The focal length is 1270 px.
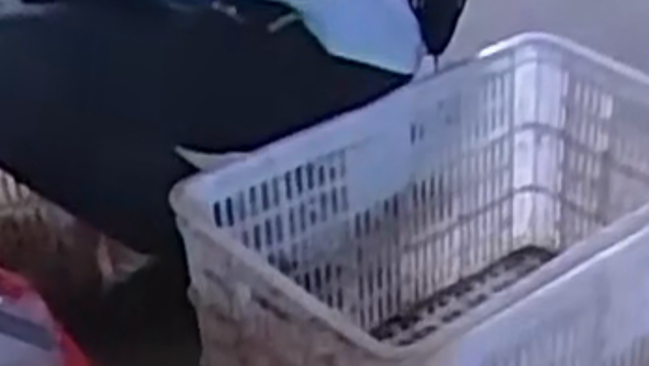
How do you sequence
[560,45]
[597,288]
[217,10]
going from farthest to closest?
[560,45] → [217,10] → [597,288]

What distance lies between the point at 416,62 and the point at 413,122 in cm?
7.2

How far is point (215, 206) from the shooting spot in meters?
1.266

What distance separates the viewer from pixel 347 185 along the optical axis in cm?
140.7

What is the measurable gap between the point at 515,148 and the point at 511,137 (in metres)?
0.016

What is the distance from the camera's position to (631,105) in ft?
4.664

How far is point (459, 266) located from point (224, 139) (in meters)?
0.325

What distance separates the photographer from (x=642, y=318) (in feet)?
3.744

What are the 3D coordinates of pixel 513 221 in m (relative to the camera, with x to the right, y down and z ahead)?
(0.238, 0.048, 1.584)

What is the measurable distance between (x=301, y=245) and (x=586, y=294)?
41.7 centimetres

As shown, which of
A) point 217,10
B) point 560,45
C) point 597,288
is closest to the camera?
point 597,288

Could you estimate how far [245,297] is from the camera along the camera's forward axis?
115.9cm

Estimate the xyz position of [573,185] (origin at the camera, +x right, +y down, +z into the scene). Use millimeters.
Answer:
(307, 3, 1546)

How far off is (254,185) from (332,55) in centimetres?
25.7

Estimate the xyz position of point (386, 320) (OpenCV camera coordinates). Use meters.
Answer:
(0.073, 0.160, 1.478)

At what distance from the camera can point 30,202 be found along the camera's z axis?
1454mm

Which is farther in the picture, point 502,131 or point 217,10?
point 502,131

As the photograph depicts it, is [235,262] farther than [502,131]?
No

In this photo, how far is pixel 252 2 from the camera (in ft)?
4.524

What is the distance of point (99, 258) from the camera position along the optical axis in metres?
1.621

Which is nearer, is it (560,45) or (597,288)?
(597,288)

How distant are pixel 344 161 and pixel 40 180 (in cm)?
31.8

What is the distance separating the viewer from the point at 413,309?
1499 millimetres
